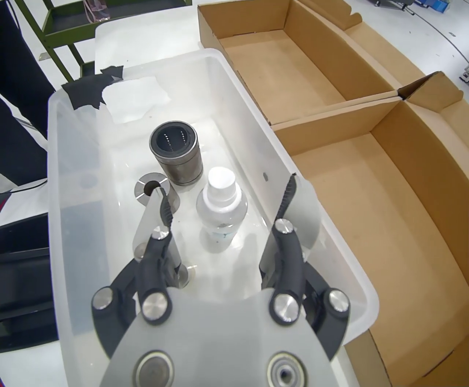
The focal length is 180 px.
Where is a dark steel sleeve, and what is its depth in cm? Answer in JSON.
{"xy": [176, 153], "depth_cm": 17.8}
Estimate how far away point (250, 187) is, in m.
0.240
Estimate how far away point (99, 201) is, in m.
0.212
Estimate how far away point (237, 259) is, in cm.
20.9
